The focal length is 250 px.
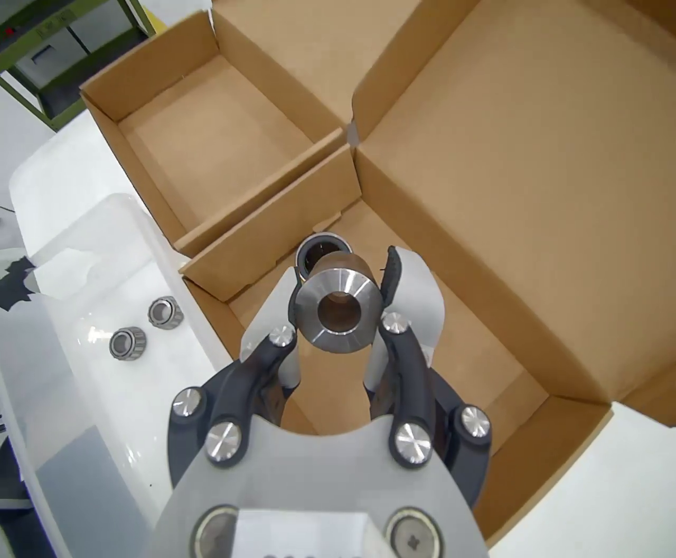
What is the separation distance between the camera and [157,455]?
0.26m

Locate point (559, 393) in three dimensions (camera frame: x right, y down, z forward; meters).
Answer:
(0.213, 0.115, 0.219)

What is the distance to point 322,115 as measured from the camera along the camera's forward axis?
0.28 m

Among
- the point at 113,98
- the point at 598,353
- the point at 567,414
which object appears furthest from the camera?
the point at 113,98

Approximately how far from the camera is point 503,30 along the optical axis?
170 mm

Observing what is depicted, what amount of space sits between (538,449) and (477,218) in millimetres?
197

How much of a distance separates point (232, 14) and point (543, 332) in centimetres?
50.1

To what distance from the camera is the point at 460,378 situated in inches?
9.70

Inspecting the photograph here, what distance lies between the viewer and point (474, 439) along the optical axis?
0.210 ft

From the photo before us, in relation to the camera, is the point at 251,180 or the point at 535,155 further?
the point at 251,180

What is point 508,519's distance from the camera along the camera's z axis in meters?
0.16

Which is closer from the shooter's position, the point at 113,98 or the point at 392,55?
the point at 392,55

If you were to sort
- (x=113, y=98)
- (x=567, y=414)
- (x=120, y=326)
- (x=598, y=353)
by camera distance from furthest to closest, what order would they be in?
(x=113, y=98)
(x=120, y=326)
(x=567, y=414)
(x=598, y=353)

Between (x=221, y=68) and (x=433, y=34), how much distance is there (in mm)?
340

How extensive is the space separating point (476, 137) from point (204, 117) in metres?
0.36

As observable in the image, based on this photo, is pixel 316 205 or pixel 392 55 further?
pixel 316 205

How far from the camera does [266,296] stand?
28.5 centimetres

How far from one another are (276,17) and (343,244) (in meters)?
0.31

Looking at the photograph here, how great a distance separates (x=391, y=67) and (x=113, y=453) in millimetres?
465

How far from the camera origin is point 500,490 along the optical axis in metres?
0.19

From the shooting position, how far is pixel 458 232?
0.686 ft

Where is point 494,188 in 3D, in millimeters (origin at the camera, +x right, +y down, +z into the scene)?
(127, -63, 190)

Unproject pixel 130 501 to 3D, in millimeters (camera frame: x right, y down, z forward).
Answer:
(-212, 248, 247)
